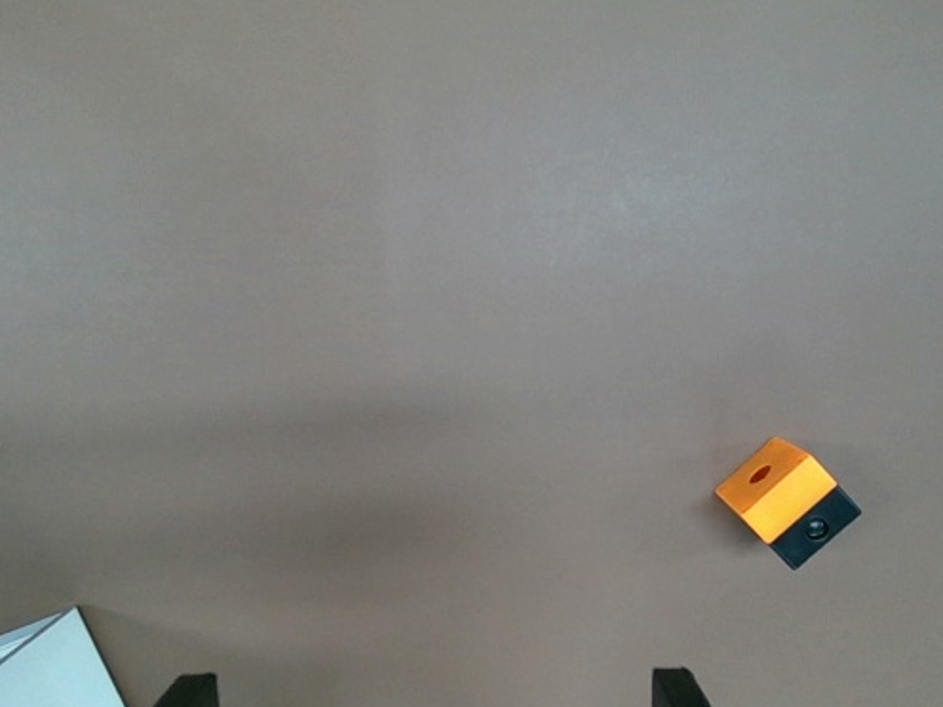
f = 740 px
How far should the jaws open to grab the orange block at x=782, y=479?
about 6.9 centimeters
